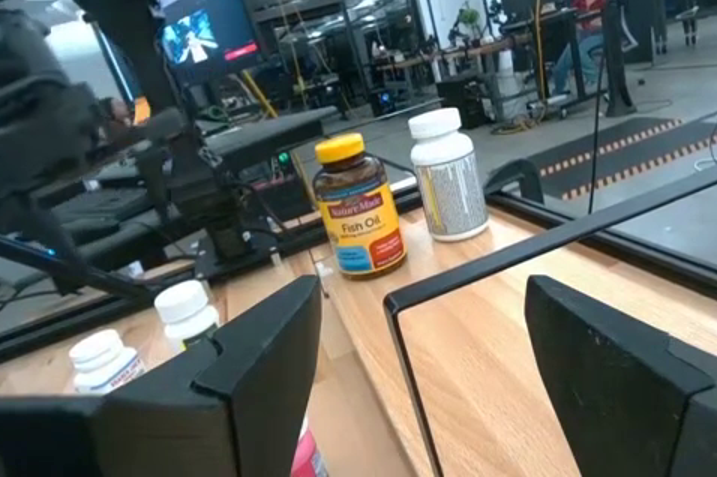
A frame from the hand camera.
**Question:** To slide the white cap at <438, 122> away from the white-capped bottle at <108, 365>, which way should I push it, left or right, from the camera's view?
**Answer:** right

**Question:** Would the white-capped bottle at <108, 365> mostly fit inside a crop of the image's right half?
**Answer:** no

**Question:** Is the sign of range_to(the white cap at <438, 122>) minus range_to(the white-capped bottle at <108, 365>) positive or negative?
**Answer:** positive

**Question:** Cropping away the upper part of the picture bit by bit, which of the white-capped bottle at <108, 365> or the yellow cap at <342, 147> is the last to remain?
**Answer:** the white-capped bottle

